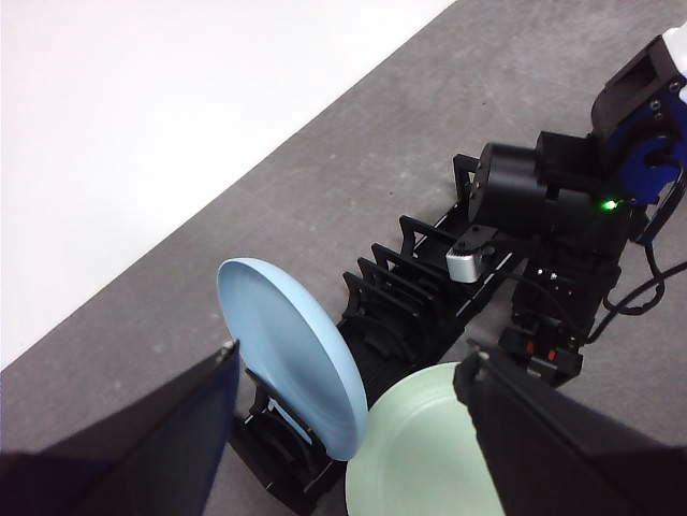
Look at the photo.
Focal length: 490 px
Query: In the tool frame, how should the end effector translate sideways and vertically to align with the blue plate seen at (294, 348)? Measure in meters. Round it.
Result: left by 0.06 meters and down by 0.17 meters
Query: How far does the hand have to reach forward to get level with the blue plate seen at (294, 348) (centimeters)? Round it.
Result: 30 centimeters
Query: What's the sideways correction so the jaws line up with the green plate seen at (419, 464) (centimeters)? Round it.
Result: right by 6 centimeters
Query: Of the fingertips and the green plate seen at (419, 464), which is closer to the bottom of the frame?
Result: the green plate seen at (419, 464)
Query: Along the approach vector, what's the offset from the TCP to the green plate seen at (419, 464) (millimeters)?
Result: 242 millimeters
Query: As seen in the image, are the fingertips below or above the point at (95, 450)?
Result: above
